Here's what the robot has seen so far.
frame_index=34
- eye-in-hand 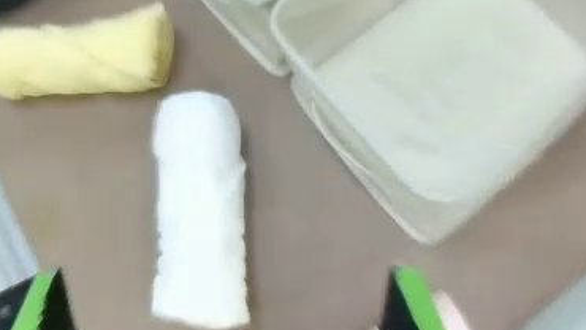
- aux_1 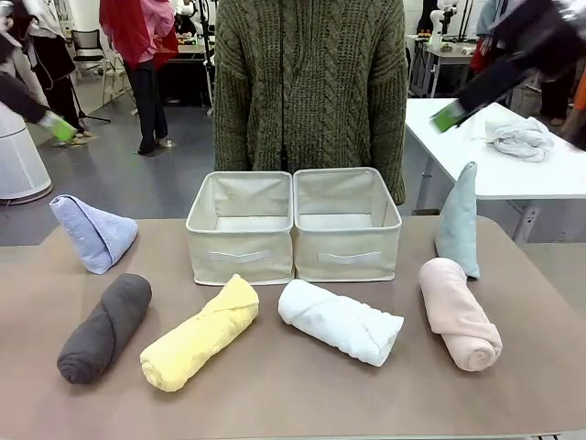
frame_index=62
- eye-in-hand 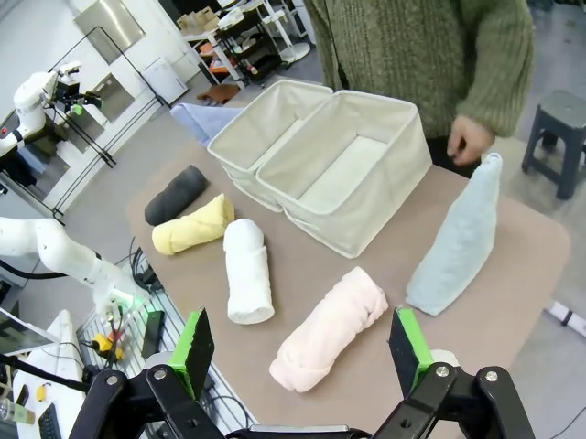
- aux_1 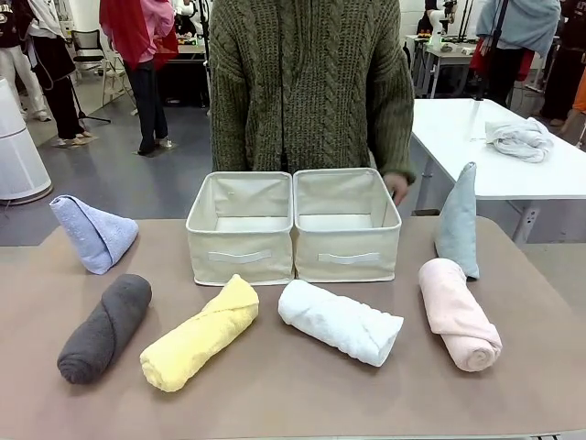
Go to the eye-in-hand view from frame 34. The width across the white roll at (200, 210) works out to 7.9 cm.
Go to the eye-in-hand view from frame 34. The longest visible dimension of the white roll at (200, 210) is 21.2 cm.
